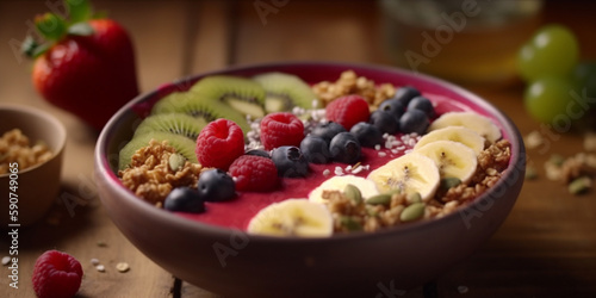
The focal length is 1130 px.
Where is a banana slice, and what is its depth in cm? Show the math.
Pixel: (293, 219)
Opposite edges: (248, 223), (331, 218)
Apparent span = sqrt((331 - 248)**2 + (223 - 218)**2) = 83 px
Real span ~ 2.8 cm
Depth = focal length * real span / apparent span = 1130 * 2.8 / 83 = 38.1 cm
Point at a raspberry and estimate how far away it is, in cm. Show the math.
Pixel: (219, 144)
Opposite edges: (200, 163), (237, 125)
Apparent span = sqrt((237 - 200)**2 + (163 - 125)**2) = 53 px
Real span ~ 2.0 cm
Depth = focal length * real span / apparent span = 1130 * 2.0 / 53 = 42.6 cm
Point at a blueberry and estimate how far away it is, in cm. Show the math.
Pixel: (184, 200)
Opposite edges: (166, 198), (204, 203)
Apparent span = sqrt((204 - 166)**2 + (203 - 198)**2) = 38 px
Real span ~ 1.3 cm
Depth = focal length * real span / apparent span = 1130 * 1.3 / 38 = 38.7 cm
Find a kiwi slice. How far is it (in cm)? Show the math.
Pixel: (199, 109)
Opposite edges: (157, 101), (246, 119)
Apparent span = sqrt((246 - 157)**2 + (119 - 101)**2) = 91 px
Real span ~ 3.8 cm
Depth = focal length * real span / apparent span = 1130 * 3.8 / 91 = 47.2 cm
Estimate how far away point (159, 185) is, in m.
0.403
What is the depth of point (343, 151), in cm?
43.0
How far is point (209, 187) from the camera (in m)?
0.399
